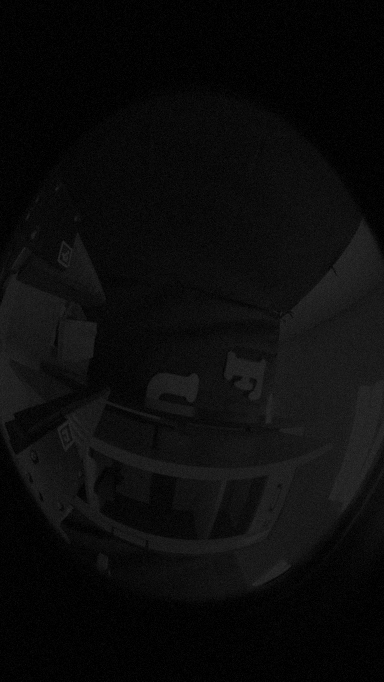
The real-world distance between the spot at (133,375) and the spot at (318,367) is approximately 2138 mm.
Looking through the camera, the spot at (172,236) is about 645 mm away.
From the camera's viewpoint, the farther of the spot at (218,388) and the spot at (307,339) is the spot at (307,339).
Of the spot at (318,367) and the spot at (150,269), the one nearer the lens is the spot at (150,269).
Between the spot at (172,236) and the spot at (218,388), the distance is 889 mm.
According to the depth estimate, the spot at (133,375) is 959 mm from the camera.
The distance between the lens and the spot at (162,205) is 487 mm.
